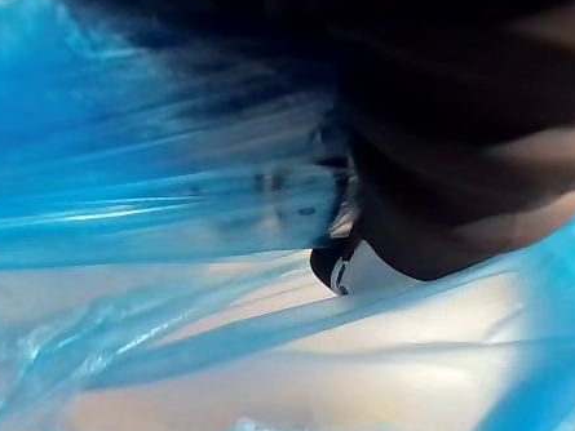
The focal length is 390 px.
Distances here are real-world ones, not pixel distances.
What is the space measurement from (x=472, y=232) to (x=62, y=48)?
0.148 metres

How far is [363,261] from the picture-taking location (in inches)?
3.49

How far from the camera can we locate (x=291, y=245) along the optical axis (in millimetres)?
102

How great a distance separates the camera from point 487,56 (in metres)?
0.063

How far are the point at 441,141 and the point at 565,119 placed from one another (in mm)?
21

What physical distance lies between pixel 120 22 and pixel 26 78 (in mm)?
57

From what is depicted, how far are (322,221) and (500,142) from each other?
1.65 inches

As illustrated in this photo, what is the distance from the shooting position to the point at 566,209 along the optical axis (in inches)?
3.29

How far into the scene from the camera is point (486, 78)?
0.215 feet

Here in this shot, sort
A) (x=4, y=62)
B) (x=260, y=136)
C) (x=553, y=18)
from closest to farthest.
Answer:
1. (x=553, y=18)
2. (x=260, y=136)
3. (x=4, y=62)

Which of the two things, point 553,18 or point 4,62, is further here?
point 4,62

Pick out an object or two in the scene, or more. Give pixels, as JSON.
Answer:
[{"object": "crumpled blue film", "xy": [93, 186]}]

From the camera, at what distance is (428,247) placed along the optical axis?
3.19 inches

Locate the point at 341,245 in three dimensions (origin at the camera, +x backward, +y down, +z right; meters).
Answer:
(-0.093, 0.007, 0.013)

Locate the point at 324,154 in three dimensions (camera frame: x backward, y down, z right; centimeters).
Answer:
(-10.0, -1.5, 1.0)

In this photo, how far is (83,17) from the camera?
0.421ft

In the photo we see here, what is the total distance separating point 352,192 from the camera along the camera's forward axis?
89 millimetres

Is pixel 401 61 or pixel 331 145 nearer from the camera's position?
pixel 401 61
